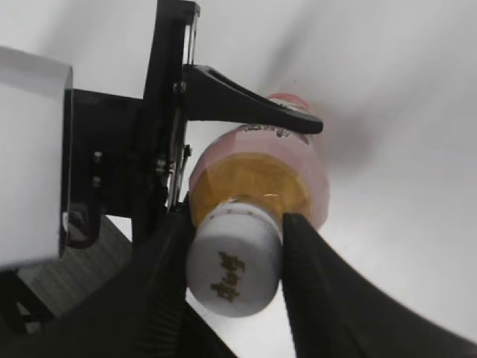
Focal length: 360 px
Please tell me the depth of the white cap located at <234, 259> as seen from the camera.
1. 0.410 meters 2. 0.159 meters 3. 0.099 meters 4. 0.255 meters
3. 0.099 meters
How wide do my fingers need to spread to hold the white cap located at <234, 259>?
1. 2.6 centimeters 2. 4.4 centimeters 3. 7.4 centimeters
1. 2.6 centimeters
